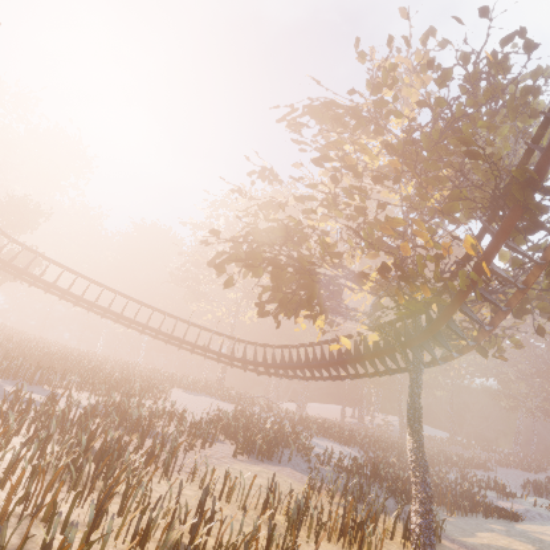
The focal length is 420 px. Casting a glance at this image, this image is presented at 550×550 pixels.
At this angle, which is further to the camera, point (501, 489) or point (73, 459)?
point (501, 489)

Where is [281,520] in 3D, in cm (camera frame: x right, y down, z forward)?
(27, 763, 1378)

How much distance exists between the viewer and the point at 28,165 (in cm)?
6449

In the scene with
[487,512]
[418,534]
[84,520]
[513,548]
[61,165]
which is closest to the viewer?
[84,520]

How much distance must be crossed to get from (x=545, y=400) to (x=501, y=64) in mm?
76528

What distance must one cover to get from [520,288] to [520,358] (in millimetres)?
78224

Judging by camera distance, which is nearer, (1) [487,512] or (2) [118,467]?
(2) [118,467]

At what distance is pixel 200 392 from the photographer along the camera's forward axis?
43.0m

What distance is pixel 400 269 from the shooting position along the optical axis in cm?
1295

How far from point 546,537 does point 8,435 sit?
2392 centimetres

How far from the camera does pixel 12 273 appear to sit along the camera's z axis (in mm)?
27311

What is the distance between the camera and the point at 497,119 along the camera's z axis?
577 inches

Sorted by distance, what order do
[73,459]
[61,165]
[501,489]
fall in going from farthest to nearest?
[61,165] → [501,489] → [73,459]

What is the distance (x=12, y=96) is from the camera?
6338 cm

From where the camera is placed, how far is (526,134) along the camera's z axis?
54.0 feet

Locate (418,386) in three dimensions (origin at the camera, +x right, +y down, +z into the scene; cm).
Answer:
(558, 423, 1634)

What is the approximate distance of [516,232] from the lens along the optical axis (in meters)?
12.1

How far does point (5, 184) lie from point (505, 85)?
63.1 meters

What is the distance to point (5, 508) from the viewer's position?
342 inches

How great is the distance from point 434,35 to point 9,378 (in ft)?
88.3

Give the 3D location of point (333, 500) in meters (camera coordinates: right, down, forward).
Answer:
(2.31, 8.58, 16.71)

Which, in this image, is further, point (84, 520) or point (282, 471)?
point (282, 471)

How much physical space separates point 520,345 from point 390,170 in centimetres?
1099
